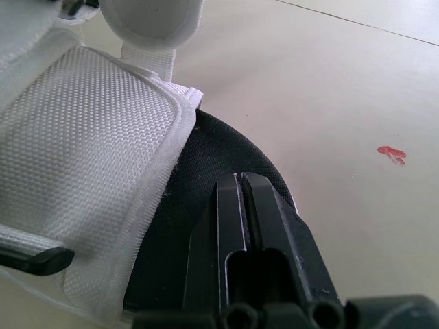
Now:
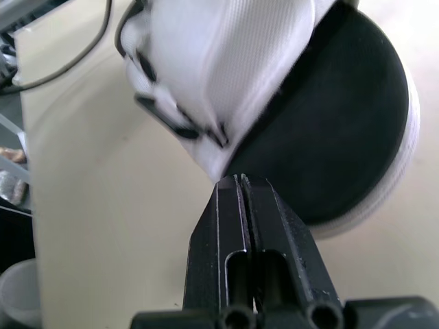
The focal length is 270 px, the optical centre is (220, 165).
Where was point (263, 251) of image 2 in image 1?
on the gripper
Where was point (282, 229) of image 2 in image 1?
on the gripper
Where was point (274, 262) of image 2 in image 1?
on the gripper
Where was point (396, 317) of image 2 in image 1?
on the gripper
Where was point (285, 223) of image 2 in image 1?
on the gripper
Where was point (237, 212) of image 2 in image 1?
on the gripper
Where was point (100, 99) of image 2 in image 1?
out of view
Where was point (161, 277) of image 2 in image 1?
out of view
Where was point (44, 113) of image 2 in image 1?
out of view
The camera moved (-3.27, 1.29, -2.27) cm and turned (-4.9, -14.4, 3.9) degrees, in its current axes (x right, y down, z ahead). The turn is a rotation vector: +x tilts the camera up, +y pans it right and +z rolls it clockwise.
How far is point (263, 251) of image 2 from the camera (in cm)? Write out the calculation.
Same point in image 1: it moves with the camera, so can't triangulate
Depth by eye ≈ 6.0 cm
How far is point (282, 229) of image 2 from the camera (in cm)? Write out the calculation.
Same point in image 1: it moves with the camera, so can't triangulate
Depth by eye ≈ 6.5 cm
